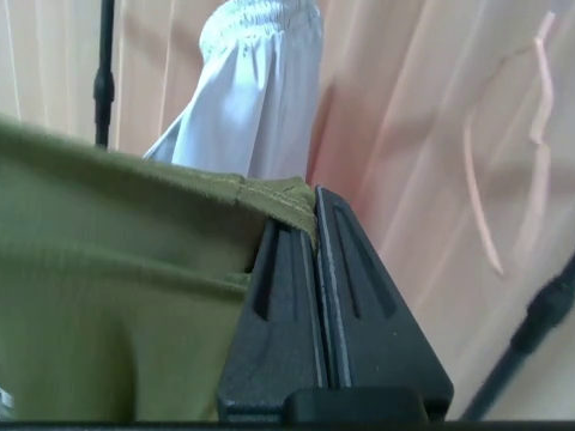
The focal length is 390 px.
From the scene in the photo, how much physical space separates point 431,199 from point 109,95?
2.278ft

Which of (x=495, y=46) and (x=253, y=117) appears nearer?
(x=253, y=117)

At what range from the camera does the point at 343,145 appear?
0.668m

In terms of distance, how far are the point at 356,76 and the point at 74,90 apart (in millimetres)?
713

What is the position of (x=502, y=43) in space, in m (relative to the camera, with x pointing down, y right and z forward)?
(-0.229, 0.286, 0.519)

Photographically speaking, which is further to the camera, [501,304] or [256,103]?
[501,304]

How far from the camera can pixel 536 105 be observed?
1.734 feet

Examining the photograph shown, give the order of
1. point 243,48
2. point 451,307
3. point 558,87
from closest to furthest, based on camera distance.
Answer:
point 243,48 → point 558,87 → point 451,307

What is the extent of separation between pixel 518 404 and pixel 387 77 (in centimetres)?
62.1

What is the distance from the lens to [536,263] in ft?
1.964

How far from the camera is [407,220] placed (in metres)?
0.666

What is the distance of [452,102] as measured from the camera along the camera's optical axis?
0.570m

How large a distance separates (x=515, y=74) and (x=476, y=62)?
0.053 metres

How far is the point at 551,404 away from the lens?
0.674 m

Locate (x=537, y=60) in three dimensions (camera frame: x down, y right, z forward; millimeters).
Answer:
(-203, 327, 510)

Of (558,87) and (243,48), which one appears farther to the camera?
(558,87)

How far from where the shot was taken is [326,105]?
65.5cm

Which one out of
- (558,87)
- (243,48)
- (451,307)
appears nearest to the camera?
(243,48)

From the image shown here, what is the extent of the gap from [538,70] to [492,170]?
5.67 inches

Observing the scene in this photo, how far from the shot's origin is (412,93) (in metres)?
0.589

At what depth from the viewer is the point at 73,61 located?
0.905m

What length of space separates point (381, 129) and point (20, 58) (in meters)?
0.926

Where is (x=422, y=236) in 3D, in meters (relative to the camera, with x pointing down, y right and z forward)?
(0.036, 0.229, 0.664)
